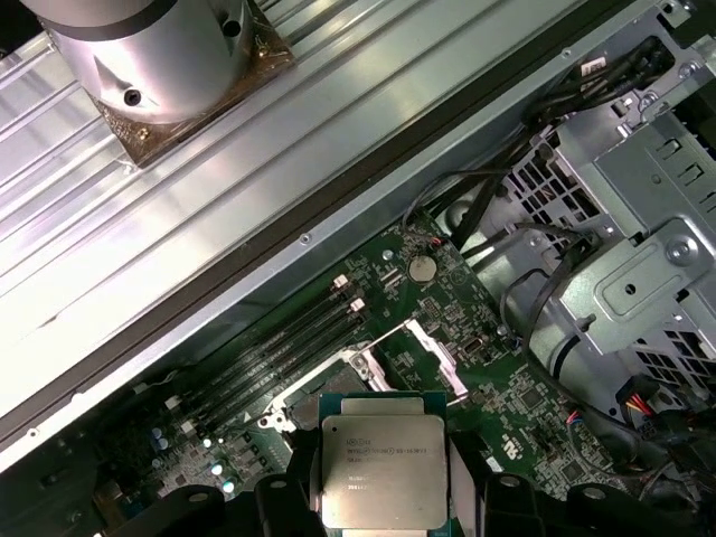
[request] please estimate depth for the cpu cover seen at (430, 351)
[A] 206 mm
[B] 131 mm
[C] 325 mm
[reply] C
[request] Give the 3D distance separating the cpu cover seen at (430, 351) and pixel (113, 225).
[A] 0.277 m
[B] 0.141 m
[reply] A
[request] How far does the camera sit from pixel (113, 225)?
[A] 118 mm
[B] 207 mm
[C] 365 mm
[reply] C
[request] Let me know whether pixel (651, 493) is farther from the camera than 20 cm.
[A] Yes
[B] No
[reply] A
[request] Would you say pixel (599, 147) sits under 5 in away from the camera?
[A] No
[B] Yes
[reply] A
